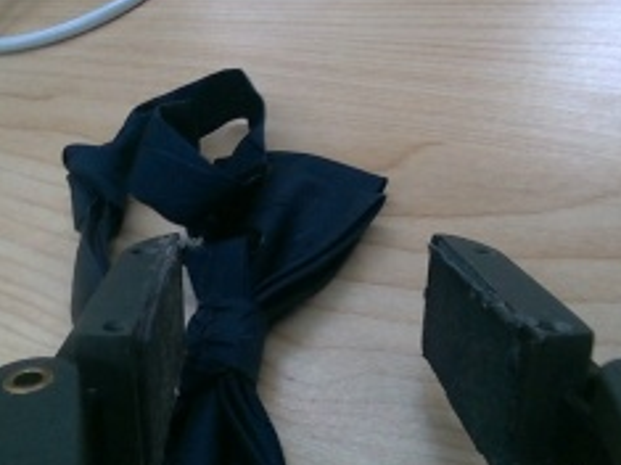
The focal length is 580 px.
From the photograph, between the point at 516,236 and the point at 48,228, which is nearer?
the point at 516,236

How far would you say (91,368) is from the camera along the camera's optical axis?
2.67 inches

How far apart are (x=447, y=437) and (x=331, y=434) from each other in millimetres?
23

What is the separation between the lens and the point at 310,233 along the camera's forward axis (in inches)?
5.06

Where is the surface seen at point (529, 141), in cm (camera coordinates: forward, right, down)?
(15.5, 5.7, -2.4)

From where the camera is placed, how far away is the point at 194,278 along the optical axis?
116 millimetres

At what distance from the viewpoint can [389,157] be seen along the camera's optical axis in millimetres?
160

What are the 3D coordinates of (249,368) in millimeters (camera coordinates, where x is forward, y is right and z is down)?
(103, -11, 25)

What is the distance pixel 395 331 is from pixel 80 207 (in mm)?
93

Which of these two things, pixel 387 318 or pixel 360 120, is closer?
pixel 387 318

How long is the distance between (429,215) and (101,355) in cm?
9.8

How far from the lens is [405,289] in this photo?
0.14 m

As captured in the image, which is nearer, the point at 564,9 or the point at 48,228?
the point at 48,228

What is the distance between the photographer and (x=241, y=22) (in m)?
0.21

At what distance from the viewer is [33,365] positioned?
0.217 ft

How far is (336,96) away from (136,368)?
0.415 ft

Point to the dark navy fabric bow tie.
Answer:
[231, 215]

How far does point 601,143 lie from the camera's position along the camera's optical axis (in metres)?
0.15
